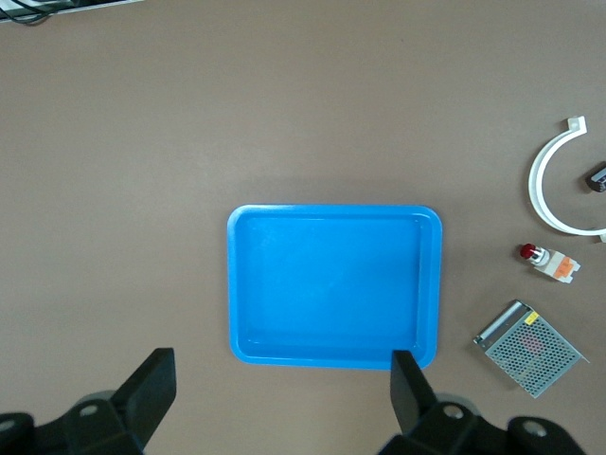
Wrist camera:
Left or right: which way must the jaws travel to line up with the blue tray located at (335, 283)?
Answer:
Right, as far as I can tell.
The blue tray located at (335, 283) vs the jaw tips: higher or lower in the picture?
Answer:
In the picture, the blue tray located at (335, 283) appears higher than the jaw tips.
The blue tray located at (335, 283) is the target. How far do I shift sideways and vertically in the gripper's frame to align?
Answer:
Move 0.059 m right and 0.063 m down.
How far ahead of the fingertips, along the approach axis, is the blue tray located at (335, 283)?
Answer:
About 0.440 m along the axis.
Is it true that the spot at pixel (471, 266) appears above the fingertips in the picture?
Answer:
Yes.
